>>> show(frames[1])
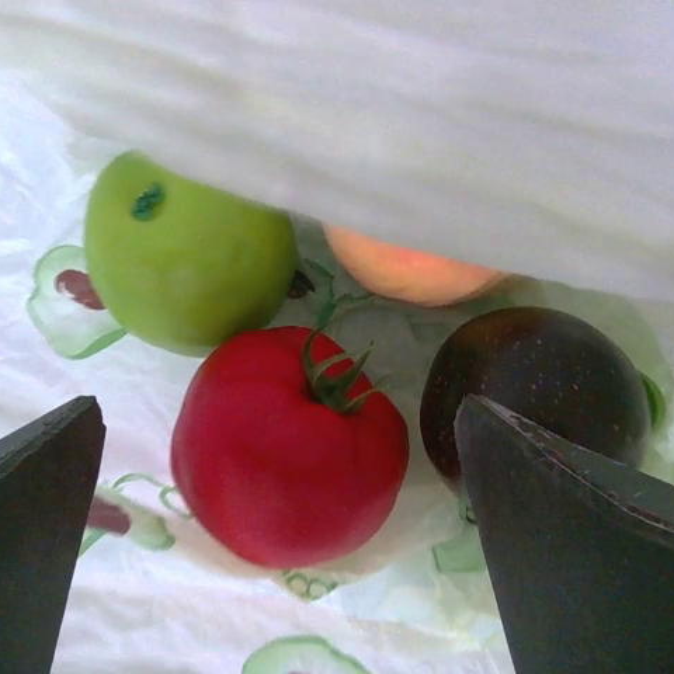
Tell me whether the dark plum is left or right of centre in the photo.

right

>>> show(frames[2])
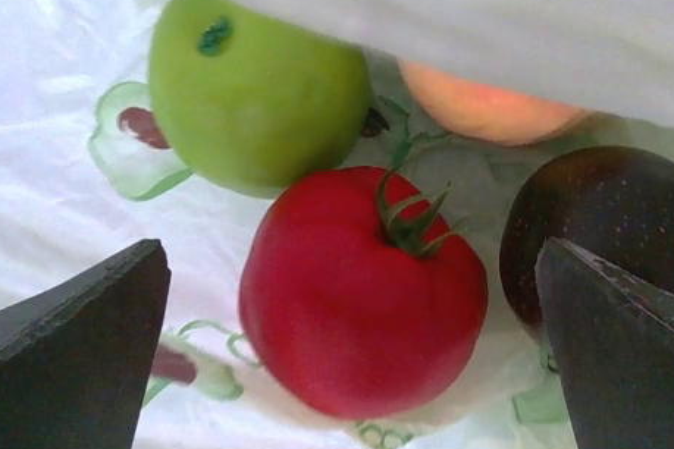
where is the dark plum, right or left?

right

